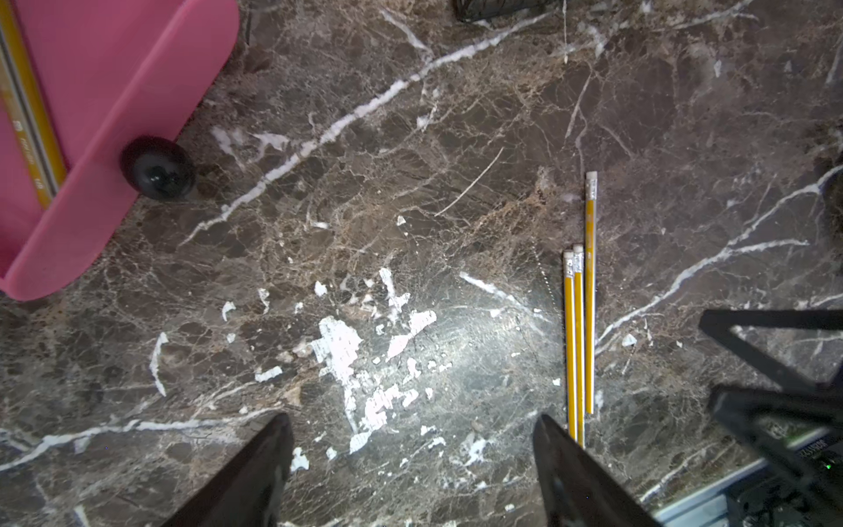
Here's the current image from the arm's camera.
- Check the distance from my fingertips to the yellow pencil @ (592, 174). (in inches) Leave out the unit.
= 8.4
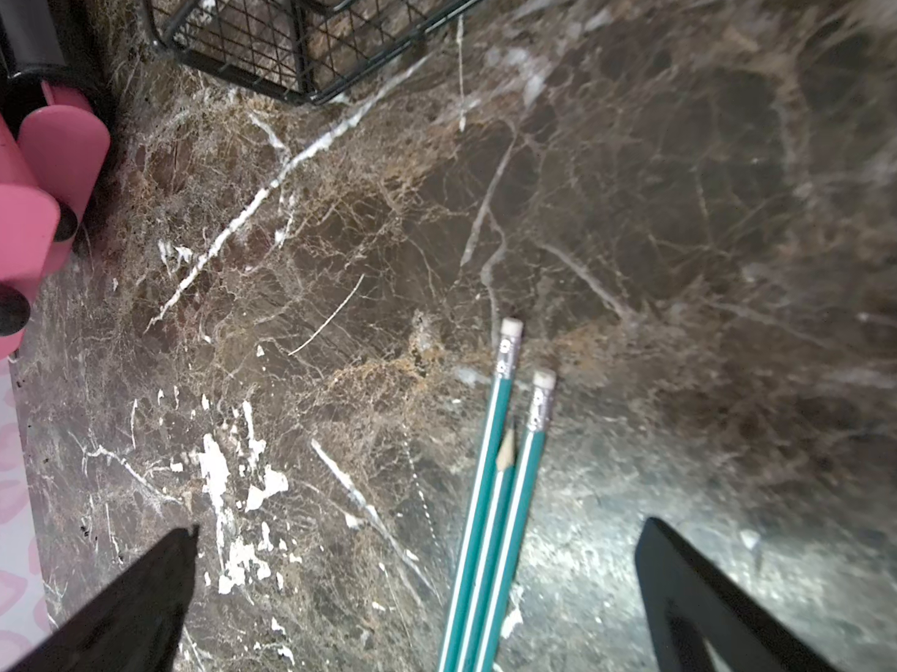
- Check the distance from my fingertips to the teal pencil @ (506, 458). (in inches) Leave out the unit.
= 2.6
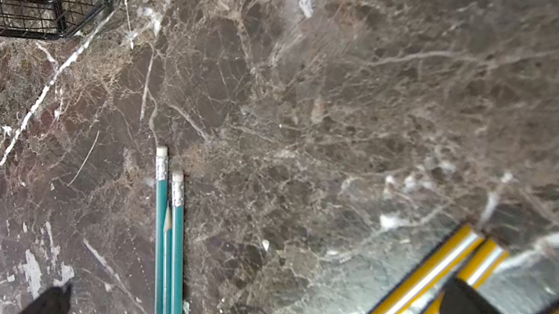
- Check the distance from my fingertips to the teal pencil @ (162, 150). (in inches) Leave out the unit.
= 5.6
